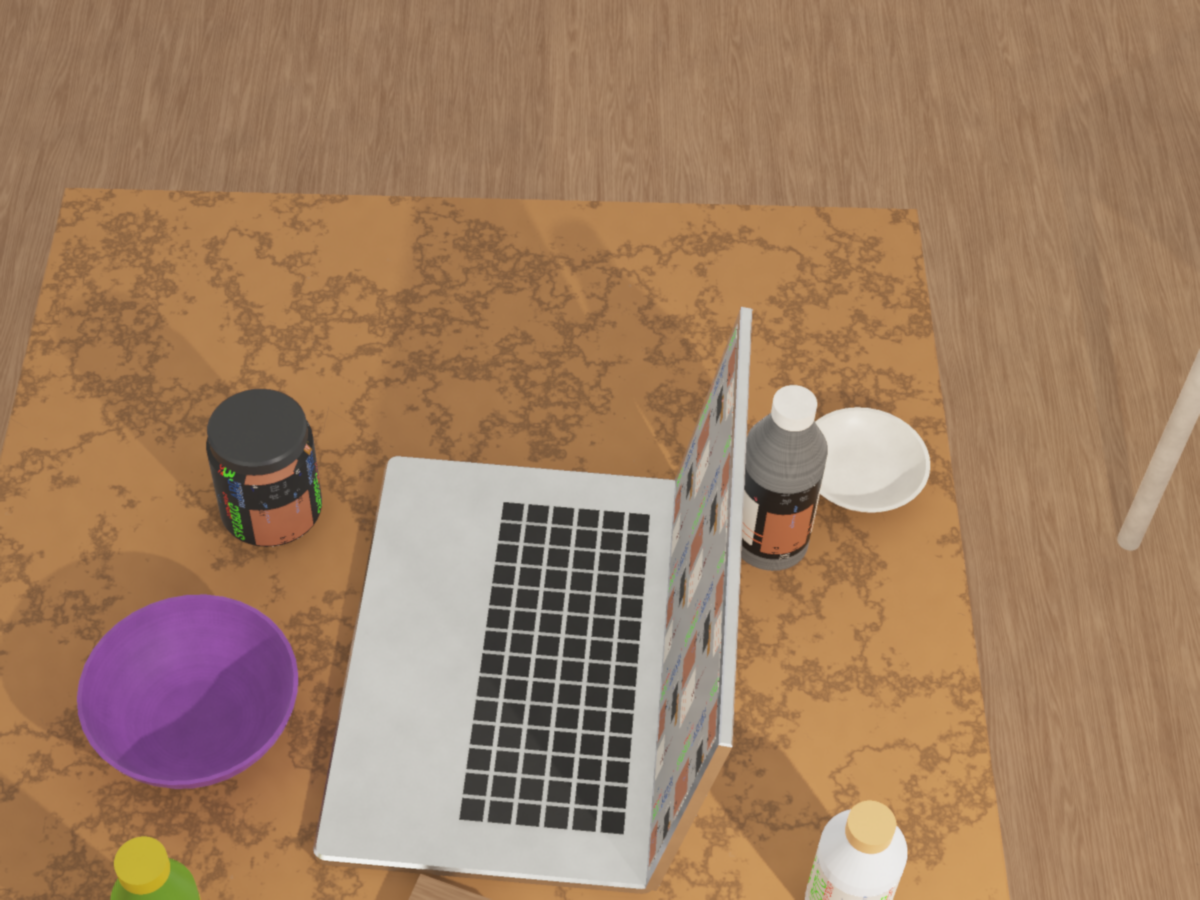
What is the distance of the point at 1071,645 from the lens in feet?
7.404

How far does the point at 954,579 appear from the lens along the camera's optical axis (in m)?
1.429

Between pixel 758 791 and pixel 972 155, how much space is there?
163.4 cm

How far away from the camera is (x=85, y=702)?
1.293 meters

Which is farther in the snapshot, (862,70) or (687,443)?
(862,70)

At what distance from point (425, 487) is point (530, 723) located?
21.8 cm

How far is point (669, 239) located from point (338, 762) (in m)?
0.561

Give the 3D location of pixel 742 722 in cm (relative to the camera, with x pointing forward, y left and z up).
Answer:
(135.0, -10.0, -19.2)

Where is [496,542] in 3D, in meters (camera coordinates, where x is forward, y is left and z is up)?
(1.421, 0.077, -0.069)

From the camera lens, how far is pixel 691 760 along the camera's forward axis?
1173 millimetres

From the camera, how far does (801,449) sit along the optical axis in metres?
1.327

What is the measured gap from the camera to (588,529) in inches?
56.33

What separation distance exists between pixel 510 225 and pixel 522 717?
484 mm

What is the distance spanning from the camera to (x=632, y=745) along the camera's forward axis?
4.338 ft

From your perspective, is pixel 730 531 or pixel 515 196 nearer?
pixel 730 531

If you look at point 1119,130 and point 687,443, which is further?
point 1119,130

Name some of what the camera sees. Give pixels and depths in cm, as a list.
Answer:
- bowl (872, 460): 148.8 cm

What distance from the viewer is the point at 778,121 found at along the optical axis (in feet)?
9.123
